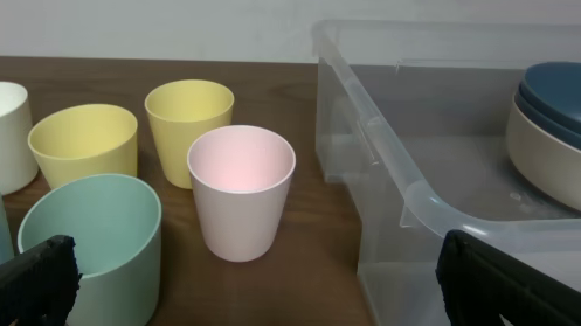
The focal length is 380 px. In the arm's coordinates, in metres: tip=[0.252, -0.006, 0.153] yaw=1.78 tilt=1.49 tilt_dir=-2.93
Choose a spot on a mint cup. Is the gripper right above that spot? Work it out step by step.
Mint cup: pixel (103, 210)
Spot straight below the gripper: below the image
Error right in the image ~ -0.091 m
Error up in the image ~ 0.120 m
Image right, in the arm's axes = (cos(yaw), sin(yaw)) = (cos(1.78), sin(1.78)) = (-0.208, 0.978)
Image up, in the arm's axes = (-sin(yaw), cos(yaw)) = (-0.978, -0.208)
Move = error right * image right + error up * image up = -0.091 * (-0.208, 0.978) + 0.120 * (-0.978, -0.208) = (-0.098, -0.114) m
Target = tip + move = (0.252, -0.006) + (-0.098, -0.114) = (0.154, -0.120) m
Length of the move = sqrt((-0.098)**2 + (-0.114)**2) = 0.150 m
Lined up (within 0.02 m)? 0.150 >= 0.02, so no
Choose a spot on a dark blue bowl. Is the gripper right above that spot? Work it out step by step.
Dark blue bowl: pixel (571, 90)
Spot straight below the gripper: below the image
Error right in the image ~ 0.286 m
Error up in the image ~ 0.234 m
Image right, in the arm's axes = (cos(yaw), sin(yaw)) = (cos(1.78), sin(1.78)) = (-0.208, 0.978)
Image up, in the arm's axes = (-sin(yaw), cos(yaw)) = (-0.978, -0.208)
Move = error right * image right + error up * image up = 0.286 * (-0.208, 0.978) + 0.234 * (-0.978, -0.208) = (-0.288, 0.231) m
Target = tip + move = (0.252, -0.006) + (-0.288, 0.231) = (-0.036, 0.225) m
Length of the move = sqrt((-0.288)**2 + 0.231**2) = 0.369 m
Lined up (within 0.02 m)? 0.369 >= 0.02, so no
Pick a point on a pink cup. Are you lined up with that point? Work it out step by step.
Pink cup: pixel (241, 154)
Spot straight below the gripper: below the image
Error right in the image ~ 0.000 m
Error up in the image ~ 0.181 m
Image right, in the arm's axes = (cos(yaw), sin(yaw)) = (cos(1.78), sin(1.78)) = (-0.208, 0.978)
Image up, in the arm's axes = (-sin(yaw), cos(yaw)) = (-0.978, -0.208)
Move = error right * image right + error up * image up = 0.000 * (-0.208, 0.978) + 0.181 * (-0.978, -0.208) = (-0.177, -0.038) m
Target = tip + move = (0.252, -0.006) + (-0.177, -0.038) = (0.075, -0.044) m
Length of the move = sqrt((-0.177)**2 + (-0.038)**2) = 0.181 m
Lined up (within 0.02 m)? 0.181 >= 0.02, so no
